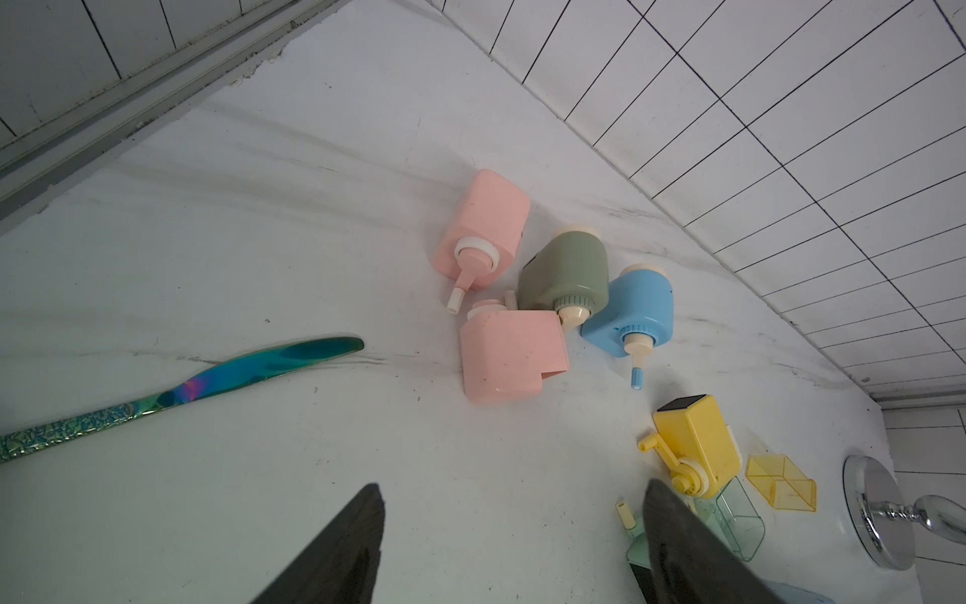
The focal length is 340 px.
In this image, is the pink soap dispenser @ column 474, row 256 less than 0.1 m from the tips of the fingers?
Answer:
No.
